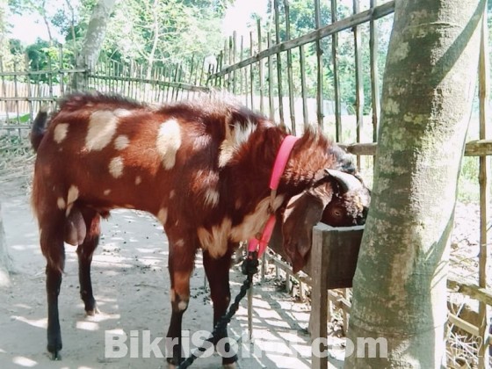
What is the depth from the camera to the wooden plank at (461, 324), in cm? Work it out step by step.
Edges: (447, 316), (479, 333)
Real size across the view ≈ 18.9 cm
Size in the image = sqrt((479 - 447)^2 + (333 - 316)^2) = 36 px
Focal length ≈ 470 px
Distance = focal length * real size / size in the image = 470 * 18.9 / 36 = 246.8 cm
